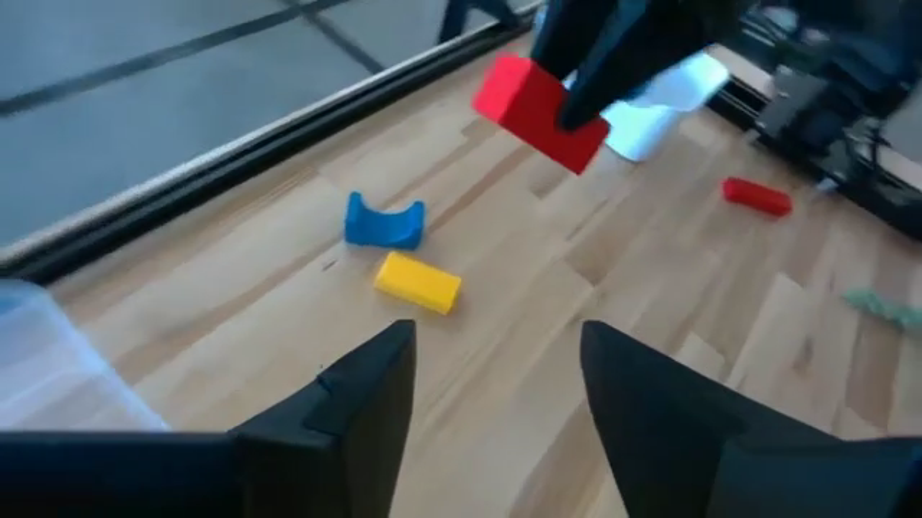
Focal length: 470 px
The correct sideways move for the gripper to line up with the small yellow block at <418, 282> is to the left.
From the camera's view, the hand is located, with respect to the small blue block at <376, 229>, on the right.
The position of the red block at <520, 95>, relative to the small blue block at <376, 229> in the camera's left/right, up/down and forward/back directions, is 0.10 m right, 0.04 m up and 0.18 m back.
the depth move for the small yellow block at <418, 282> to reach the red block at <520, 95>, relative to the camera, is closer
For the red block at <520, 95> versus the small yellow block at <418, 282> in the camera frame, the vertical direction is up.
